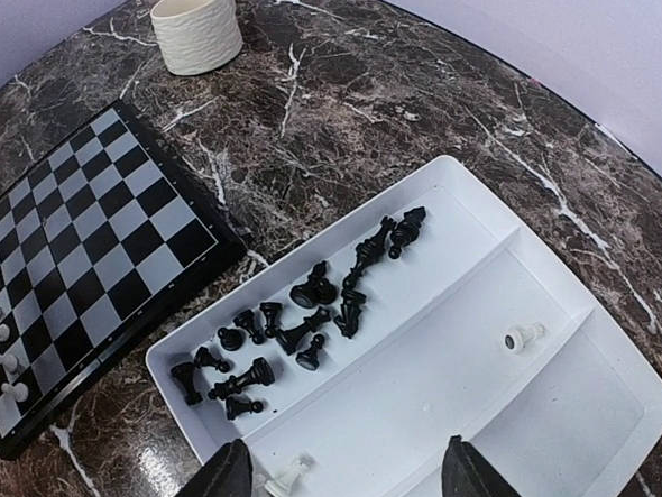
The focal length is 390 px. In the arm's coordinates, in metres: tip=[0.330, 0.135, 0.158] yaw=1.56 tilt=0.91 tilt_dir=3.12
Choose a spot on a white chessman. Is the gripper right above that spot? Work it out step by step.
White chessman: pixel (23, 390)
Going straight down, the gripper lands at: (347, 453)
Gap right in the picture ≈ -0.258 m
Gap up in the picture ≈ 0.017 m
Picture right, in the arm's axes = (cos(yaw), sin(yaw)) = (cos(1.56), sin(1.56)) = (0.011, 1.000)
Picture up, in the arm's axes = (-sin(yaw), cos(yaw)) = (-1.000, 0.011)
Move = gap right × picture right + gap up × picture up = -0.258 × (0.011, 1.000) + 0.017 × (-1.000, 0.011) = (-0.020, -0.258) m
Goal = tip + move = (0.330, 0.135) + (-0.020, -0.258) = (0.310, -0.123) m
Length of the move = √((-0.020)² + (-0.258)²) = 0.259 m
Lined up (within 0.02 m)? 0.259 ≥ 0.02, so no
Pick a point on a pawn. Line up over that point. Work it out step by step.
Pawn: pixel (306, 357)
Going straight down, the gripper lands at: (347, 453)
Gap right in the picture ≈ -0.026 m
Gap up in the picture ≈ 0.061 m
Picture right, in the arm's axes = (cos(yaw), sin(yaw)) = (cos(1.56), sin(1.56)) = (0.011, 1.000)
Picture up, in the arm's axes = (-sin(yaw), cos(yaw)) = (-1.000, 0.011)
Move = gap right × picture right + gap up × picture up = -0.026 × (0.011, 1.000) + 0.061 × (-1.000, 0.011) = (-0.061, -0.025) m
Goal = tip + move = (0.330, 0.135) + (-0.061, -0.025) = (0.269, 0.110) m
Length of the move = √((-0.061)² + (-0.025)²) = 0.066 m
Lined up before moving (within 0.02 m)? 0.066 ≥ 0.02, so no
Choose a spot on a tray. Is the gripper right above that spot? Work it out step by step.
Tray: pixel (566, 415)
Going straight down, the gripper lands at: (347, 453)
Gap right in the picture ≈ 0.154 m
Gap up in the picture ≈ 0.012 m
Picture right, in the arm's axes = (cos(yaw), sin(yaw)) = (cos(1.56), sin(1.56)) = (0.011, 1.000)
Picture up, in the arm's axes = (-sin(yaw), cos(yaw)) = (-1.000, 0.011)
Move = gap right × picture right + gap up × picture up = 0.154 × (0.011, 1.000) + 0.012 × (-1.000, 0.011) = (-0.010, 0.154) m
Goal = tip + move = (0.330, 0.135) + (-0.010, 0.154) = (0.320, 0.289) m
Length of the move = √((-0.010)² + 0.154²) = 0.154 m
Lined up (within 0.02 m)? 0.154 ≥ 0.02, so no
